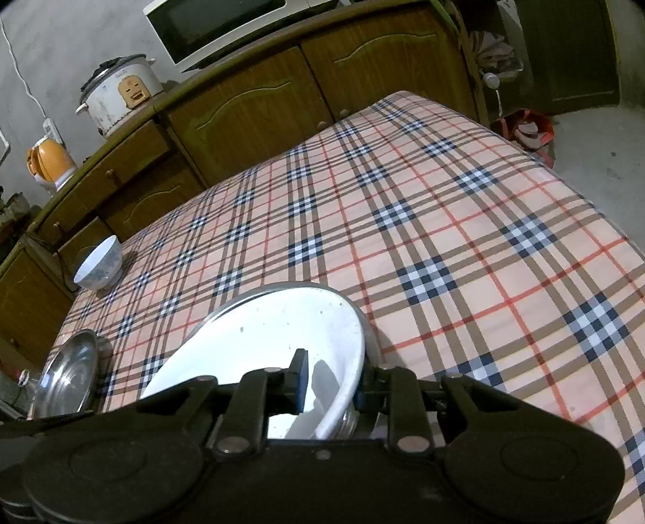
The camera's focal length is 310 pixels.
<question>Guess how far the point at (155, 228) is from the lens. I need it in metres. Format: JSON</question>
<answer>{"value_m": 0.626}</answer>
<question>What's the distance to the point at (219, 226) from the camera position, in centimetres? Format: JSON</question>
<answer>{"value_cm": 47.7}</answer>
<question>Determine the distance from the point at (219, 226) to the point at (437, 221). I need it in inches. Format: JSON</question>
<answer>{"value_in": 13.3}</answer>
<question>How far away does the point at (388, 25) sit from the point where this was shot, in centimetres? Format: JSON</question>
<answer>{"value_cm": 55.1}</answer>
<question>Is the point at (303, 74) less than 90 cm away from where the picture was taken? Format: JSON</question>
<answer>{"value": true}</answer>
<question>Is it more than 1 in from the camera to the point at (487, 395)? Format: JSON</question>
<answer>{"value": true}</answer>
